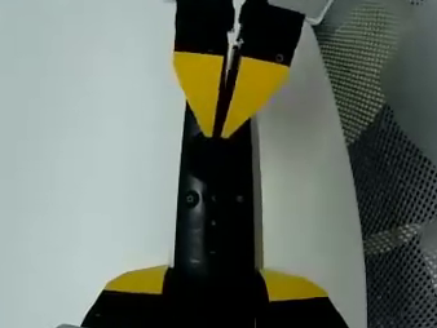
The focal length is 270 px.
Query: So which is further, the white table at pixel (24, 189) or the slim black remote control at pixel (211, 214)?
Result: white table
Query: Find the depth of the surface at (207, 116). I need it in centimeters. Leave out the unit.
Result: 12.6
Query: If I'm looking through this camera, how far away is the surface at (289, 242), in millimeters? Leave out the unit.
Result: 141
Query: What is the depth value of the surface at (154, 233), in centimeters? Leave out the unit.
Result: 14.3
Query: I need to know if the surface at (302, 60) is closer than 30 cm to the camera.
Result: Yes
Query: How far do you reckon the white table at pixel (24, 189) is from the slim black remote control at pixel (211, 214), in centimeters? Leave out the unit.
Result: 12.9
